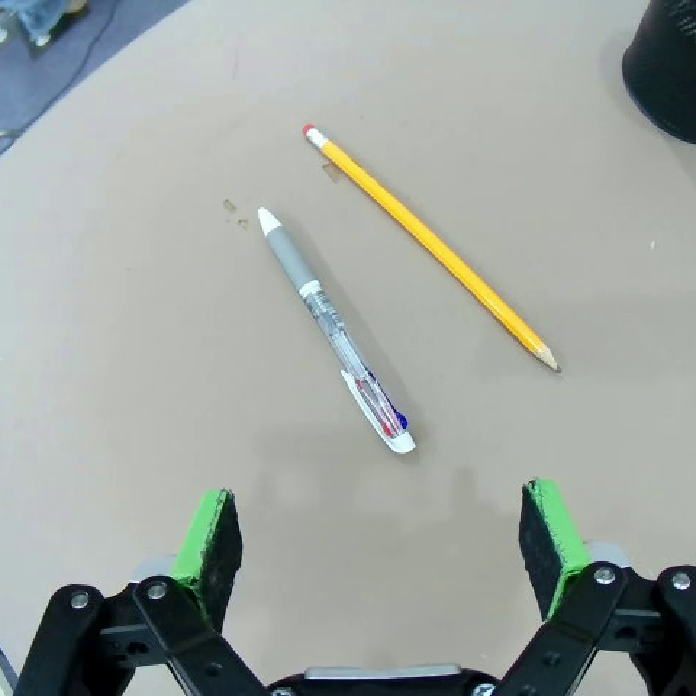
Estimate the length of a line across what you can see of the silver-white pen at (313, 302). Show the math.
Actual size ≈ 14.1 cm
Opposite edges: (258, 214), (408, 453)
Apparent size = √((408 − 258)² + (453 − 214)²) = 282 px
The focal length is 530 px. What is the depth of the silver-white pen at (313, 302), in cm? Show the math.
Distance = focal length × actual size ÷ apparent size = 530 × 14.1 ÷ 282 = 26.5 cm
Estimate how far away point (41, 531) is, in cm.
26.8
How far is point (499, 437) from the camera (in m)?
0.235
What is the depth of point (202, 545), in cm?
10.9
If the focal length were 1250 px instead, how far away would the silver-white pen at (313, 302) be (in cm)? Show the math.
Distance = focal length × actual size ÷ apparent size = 1250 × 14.1 ÷ 282 = 62.5 cm
